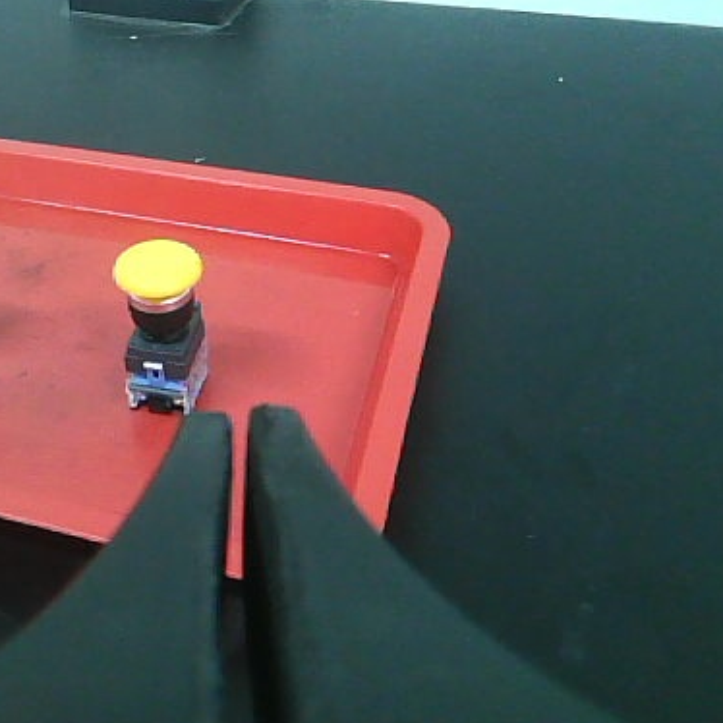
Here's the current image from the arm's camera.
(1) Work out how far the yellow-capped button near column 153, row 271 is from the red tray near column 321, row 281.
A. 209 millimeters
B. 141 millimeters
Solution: B.
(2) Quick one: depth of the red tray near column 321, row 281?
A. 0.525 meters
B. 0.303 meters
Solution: A.
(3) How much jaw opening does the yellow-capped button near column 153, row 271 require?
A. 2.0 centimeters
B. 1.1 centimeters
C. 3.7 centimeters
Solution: C.
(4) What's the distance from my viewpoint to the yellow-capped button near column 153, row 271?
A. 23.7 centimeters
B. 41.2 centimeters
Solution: B.
